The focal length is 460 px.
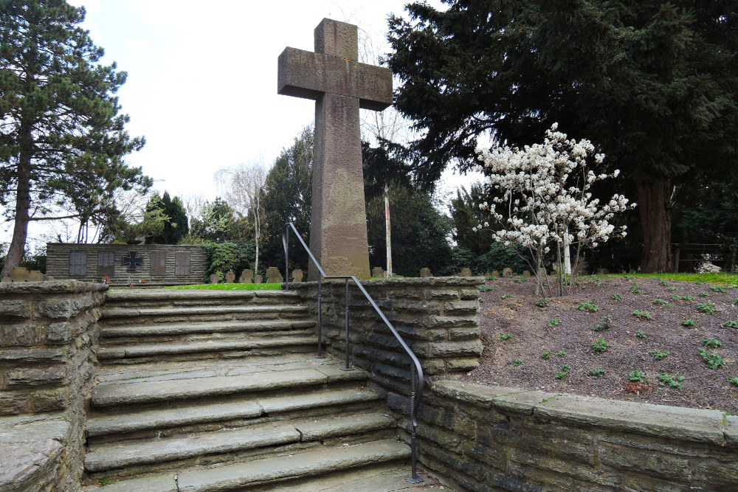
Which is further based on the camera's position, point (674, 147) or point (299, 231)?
point (299, 231)

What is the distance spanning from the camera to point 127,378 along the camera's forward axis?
12.3ft

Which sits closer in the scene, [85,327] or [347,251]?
[85,327]

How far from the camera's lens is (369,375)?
4070 millimetres

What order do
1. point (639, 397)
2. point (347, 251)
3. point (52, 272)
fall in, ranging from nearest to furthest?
point (639, 397) < point (347, 251) < point (52, 272)

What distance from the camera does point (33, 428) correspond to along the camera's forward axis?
7.73 ft

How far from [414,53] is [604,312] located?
7.00m

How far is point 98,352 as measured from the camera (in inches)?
158

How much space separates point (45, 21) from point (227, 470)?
22274 millimetres

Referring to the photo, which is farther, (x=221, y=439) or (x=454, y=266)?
(x=454, y=266)

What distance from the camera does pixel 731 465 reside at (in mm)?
2066

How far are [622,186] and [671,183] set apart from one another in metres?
1.82

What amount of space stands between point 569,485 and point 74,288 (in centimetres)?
311

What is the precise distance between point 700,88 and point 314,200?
18.5ft

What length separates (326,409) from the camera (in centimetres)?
368

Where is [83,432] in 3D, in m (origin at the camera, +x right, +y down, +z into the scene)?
(-1.82, 1.19, 2.93)

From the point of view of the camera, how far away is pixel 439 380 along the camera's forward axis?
11.0 feet

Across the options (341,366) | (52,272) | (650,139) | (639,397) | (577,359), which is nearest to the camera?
(639,397)

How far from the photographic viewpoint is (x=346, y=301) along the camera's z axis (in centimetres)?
428

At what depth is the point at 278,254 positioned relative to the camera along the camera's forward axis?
78.5ft

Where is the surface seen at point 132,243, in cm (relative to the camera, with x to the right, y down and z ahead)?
(-1026, -13, 1995)

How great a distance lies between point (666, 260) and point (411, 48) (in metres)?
6.54

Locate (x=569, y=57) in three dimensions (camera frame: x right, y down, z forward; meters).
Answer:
(2.98, -2.81, 6.84)
